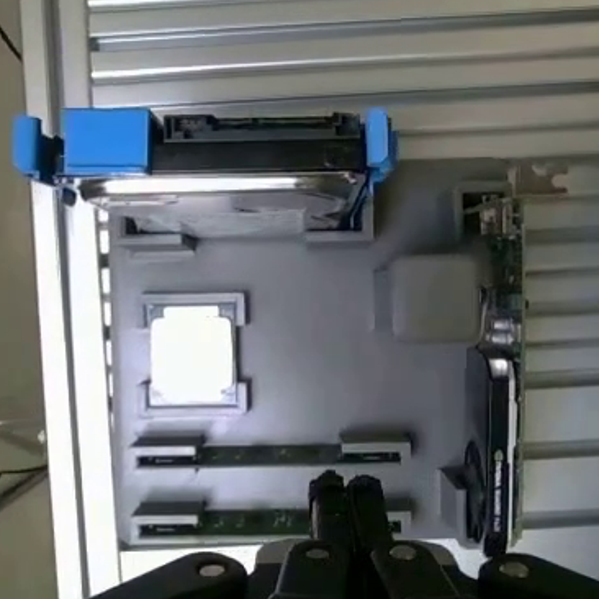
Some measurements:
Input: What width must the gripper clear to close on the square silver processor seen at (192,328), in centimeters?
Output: roughly 4.5 cm
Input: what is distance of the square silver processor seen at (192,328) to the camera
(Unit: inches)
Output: roughly 13.2 in
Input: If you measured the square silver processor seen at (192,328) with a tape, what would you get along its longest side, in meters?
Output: roughly 0.065 m
